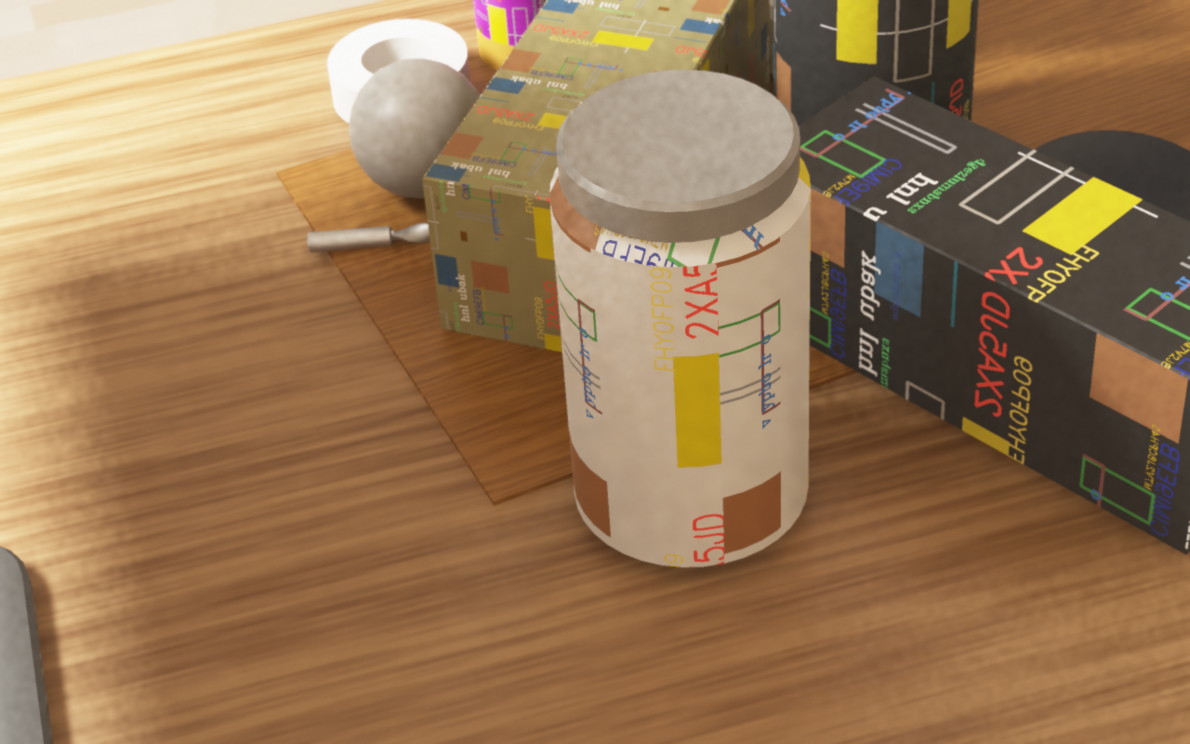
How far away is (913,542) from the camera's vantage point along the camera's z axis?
30.89 inches

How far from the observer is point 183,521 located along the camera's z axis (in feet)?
2.665

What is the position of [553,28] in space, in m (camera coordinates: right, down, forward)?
(-0.016, -0.136, 0.907)

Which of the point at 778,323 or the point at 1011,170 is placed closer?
the point at 778,323

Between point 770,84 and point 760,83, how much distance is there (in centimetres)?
2.2

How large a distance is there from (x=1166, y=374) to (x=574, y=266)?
0.193 m

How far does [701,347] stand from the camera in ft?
2.323

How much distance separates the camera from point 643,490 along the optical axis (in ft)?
2.466

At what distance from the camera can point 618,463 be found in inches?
29.51

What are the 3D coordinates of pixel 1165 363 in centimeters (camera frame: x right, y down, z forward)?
(18.2, -0.3, 73.2)

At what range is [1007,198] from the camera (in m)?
0.803

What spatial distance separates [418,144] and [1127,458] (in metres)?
0.310

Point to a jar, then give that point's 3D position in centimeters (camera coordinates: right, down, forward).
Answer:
[684,314], at (2.7, -1.7, 69.9)

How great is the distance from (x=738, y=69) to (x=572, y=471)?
0.211 metres

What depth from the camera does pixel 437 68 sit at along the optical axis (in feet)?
3.024

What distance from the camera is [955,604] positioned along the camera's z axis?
762 mm

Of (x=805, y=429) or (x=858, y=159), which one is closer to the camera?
(x=805, y=429)

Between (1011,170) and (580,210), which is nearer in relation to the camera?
(580,210)
